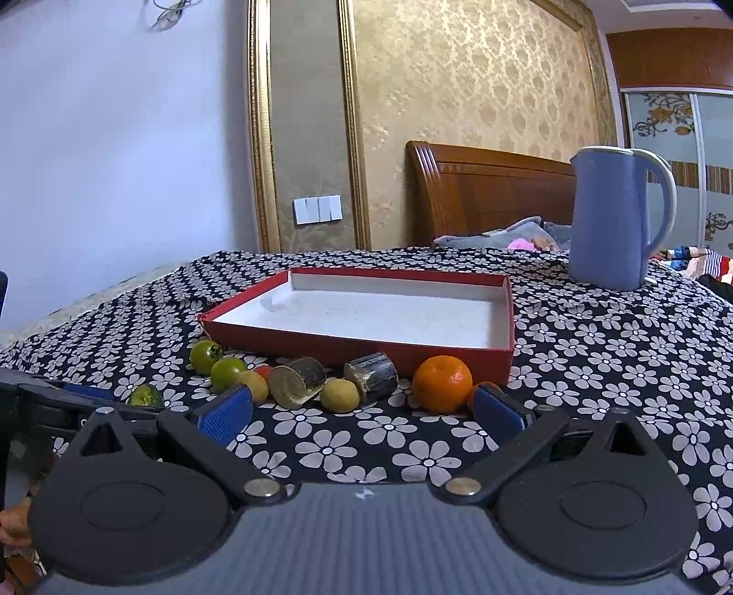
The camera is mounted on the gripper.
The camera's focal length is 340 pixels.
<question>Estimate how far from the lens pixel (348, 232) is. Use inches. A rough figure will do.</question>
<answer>I'd estimate 49 inches.</answer>
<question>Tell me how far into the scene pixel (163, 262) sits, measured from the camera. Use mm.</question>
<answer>The depth is 1012 millimeters.</answer>
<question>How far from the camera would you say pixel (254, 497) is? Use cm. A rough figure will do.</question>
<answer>Depth: 5 centimeters.</answer>
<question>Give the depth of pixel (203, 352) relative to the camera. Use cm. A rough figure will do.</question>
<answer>Close to 30 centimeters.</answer>
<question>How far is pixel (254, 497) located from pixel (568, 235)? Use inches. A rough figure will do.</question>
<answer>About 73 inches.</answer>
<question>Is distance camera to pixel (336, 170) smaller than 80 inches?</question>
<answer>Yes.</answer>
